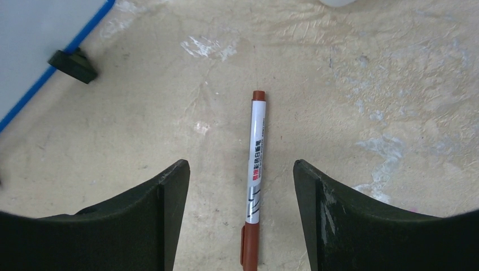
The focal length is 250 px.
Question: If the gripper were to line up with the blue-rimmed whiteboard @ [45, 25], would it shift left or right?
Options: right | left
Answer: left

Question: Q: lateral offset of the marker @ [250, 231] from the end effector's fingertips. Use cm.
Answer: right: 0.7 cm

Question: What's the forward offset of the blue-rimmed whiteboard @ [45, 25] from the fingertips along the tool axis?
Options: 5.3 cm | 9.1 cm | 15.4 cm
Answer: 9.1 cm

